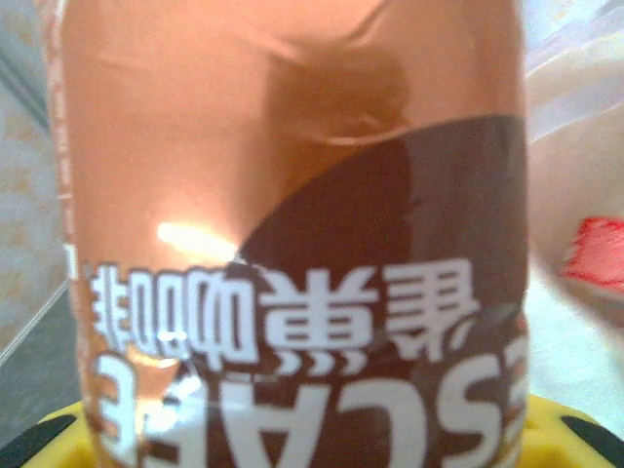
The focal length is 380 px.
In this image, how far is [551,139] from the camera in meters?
0.268

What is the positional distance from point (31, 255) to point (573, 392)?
848 millimetres

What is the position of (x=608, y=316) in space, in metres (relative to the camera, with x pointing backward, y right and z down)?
(-0.250, 0.194, 0.057)

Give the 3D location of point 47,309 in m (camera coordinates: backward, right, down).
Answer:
(-0.658, -0.468, 0.137)

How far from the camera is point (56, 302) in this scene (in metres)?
0.658

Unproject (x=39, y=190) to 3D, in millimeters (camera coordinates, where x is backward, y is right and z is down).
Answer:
(-708, -519, -75)

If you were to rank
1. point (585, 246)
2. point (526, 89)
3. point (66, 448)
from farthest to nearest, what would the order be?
point (585, 246) > point (526, 89) > point (66, 448)

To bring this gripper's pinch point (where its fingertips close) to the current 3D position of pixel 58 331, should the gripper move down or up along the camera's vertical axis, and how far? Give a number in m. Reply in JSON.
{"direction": "down", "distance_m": 0.127}

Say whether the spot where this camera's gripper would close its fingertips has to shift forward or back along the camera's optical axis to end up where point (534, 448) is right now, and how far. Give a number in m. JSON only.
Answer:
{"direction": "back", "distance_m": 0.036}

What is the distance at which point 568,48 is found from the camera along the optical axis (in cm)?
23.3

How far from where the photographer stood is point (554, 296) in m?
0.135

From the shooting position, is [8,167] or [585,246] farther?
[8,167]

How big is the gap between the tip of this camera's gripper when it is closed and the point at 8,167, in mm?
794

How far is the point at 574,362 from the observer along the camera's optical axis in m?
0.129

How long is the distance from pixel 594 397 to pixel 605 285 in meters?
0.156

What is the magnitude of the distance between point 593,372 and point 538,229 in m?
0.206

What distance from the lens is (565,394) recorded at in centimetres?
13.6

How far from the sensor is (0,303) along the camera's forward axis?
67.0 cm

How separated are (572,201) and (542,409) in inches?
11.15

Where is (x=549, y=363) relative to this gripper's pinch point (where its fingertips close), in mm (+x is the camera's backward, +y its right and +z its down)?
(-45, 85, 13)

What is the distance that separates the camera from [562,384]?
0.448 ft

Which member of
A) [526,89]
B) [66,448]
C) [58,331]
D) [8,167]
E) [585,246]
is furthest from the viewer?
[8,167]

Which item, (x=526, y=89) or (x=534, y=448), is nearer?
(x=534, y=448)

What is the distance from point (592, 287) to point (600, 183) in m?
0.085

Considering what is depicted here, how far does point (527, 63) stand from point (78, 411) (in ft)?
0.903

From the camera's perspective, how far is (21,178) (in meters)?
0.680
